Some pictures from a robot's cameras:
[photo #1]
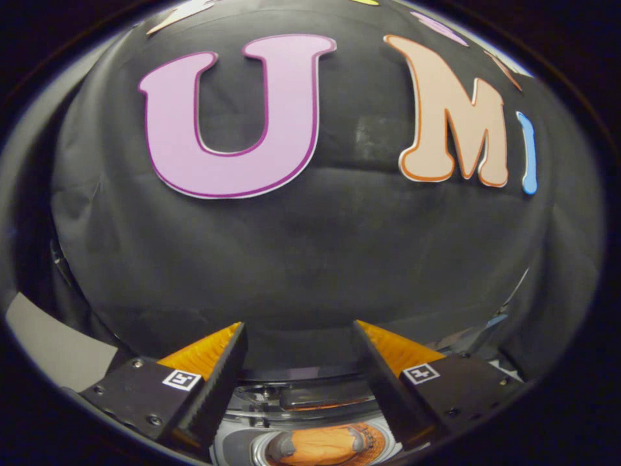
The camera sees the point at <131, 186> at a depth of 271 mm.
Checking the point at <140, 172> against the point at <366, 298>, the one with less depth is the point at <140, 172>.
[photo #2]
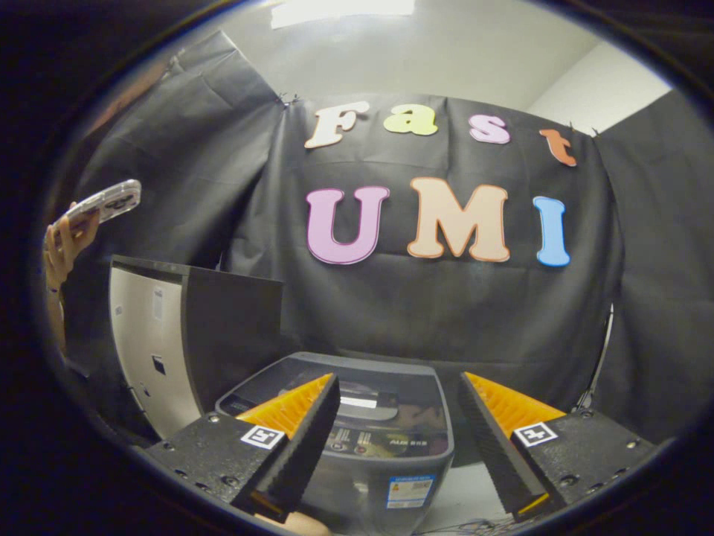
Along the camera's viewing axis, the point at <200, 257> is 764 mm out.
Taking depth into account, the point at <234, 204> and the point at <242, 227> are 115 mm apart.
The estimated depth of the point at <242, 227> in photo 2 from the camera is 923 mm.
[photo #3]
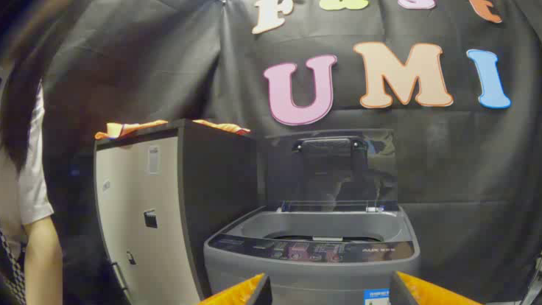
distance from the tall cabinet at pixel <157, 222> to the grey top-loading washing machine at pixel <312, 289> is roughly 333 mm
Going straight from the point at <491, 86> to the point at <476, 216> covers 595 mm.
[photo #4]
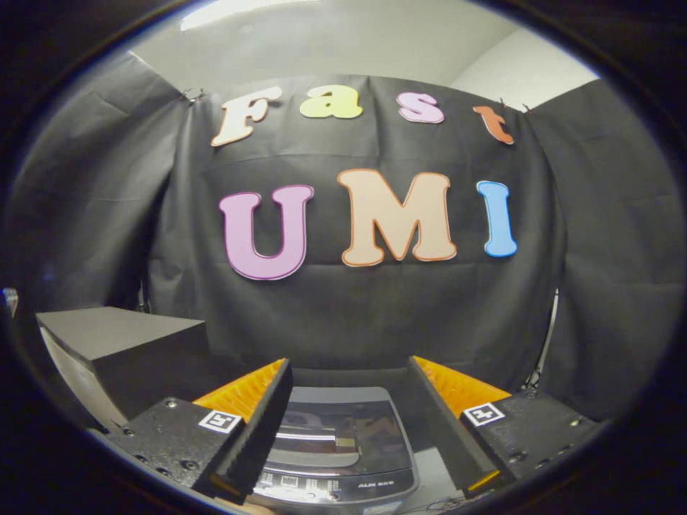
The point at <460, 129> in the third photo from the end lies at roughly 810 mm from the camera.
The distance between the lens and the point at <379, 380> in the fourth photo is 641 mm.
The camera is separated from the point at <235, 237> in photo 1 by 328 mm.
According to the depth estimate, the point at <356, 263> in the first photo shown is 359 mm from the camera.
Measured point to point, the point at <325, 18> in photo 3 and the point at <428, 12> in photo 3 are 463 mm apart.
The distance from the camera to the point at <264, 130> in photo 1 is 246 mm.
